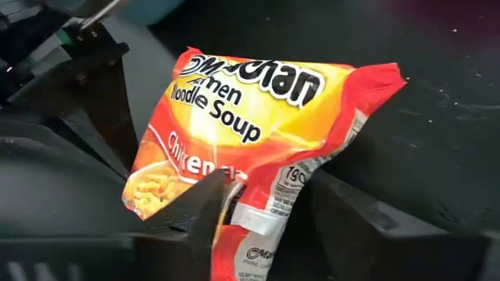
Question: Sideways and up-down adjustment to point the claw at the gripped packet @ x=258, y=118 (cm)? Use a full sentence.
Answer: Lining up the fingers on the gripped packet means moving them 0.7 centimetres to the left and 2.9 centimetres up.

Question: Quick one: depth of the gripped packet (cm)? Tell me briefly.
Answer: The depth of the gripped packet is 10.0 centimetres.

